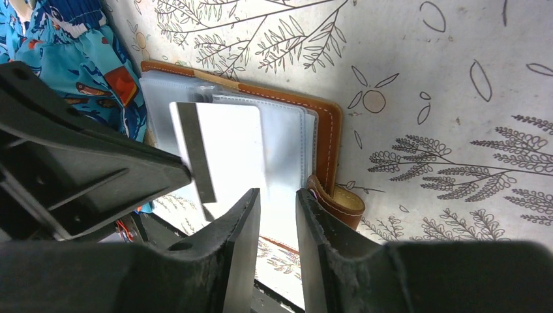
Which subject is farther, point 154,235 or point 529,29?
point 154,235

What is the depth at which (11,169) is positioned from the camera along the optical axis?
14.5 cm

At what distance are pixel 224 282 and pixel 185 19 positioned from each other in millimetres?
151

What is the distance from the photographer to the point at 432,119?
0.099 m

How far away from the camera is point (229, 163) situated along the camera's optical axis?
6.53 inches

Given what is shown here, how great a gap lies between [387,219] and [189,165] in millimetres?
117

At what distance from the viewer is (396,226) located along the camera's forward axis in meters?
0.129

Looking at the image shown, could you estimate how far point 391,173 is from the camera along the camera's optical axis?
119 mm

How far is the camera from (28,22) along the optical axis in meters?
0.272

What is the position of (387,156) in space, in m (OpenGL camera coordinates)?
(0.045, 0.001, -0.117)

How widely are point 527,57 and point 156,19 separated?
188 millimetres

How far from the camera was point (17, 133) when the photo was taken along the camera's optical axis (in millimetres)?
139

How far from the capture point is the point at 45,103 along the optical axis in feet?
0.529

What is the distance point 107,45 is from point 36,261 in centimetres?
21.3

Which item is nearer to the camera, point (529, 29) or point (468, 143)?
point (529, 29)

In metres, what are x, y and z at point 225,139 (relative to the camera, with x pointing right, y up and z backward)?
(-0.030, 0.011, -0.158)

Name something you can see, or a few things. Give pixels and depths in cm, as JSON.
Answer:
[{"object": "credit card", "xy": [227, 156], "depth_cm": 16.4}]
